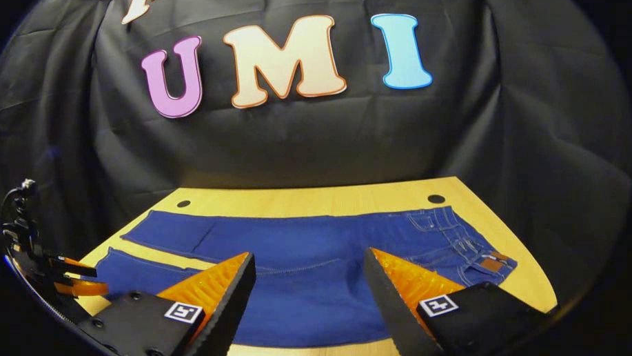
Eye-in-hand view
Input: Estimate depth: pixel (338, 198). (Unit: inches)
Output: The camera is 26.2 in from pixel (338, 198).
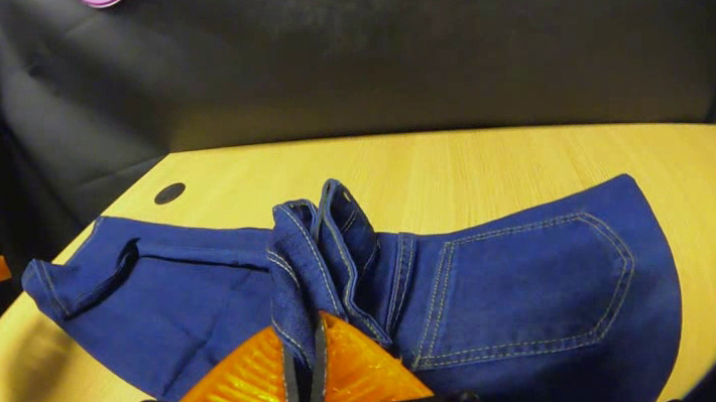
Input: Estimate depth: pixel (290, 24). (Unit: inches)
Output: The camera is 13.7 in from pixel (290, 24).
